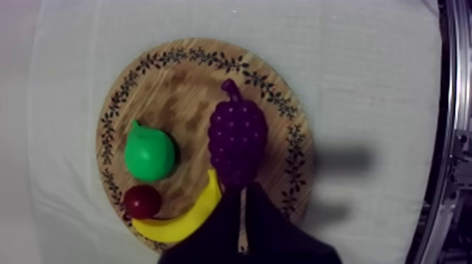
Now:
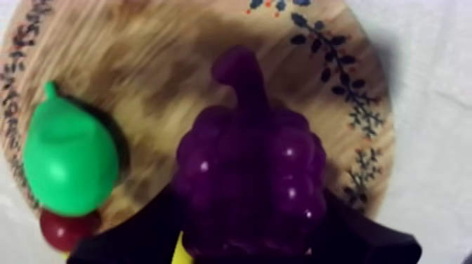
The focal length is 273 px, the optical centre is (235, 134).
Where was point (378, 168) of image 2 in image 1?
[302, 135]
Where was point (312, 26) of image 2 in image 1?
[252, 74]
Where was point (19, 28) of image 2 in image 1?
[116, 93]
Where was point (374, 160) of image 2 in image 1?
[298, 130]
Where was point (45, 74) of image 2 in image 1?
[132, 117]
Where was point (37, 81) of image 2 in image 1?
[127, 121]
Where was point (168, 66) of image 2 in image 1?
[196, 105]
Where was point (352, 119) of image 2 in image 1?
[280, 111]
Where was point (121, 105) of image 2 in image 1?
[175, 127]
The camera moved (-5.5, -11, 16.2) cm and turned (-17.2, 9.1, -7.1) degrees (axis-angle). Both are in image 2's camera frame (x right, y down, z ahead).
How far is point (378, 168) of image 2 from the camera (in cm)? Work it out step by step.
Same point in image 1: (302, 135)
Lens distortion: too large to triangulate
Depth ≈ 15.4 cm
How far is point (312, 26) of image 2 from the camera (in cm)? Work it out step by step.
Same point in image 1: (252, 74)
Lens distortion: too large to triangulate
Depth ≈ 13.0 cm
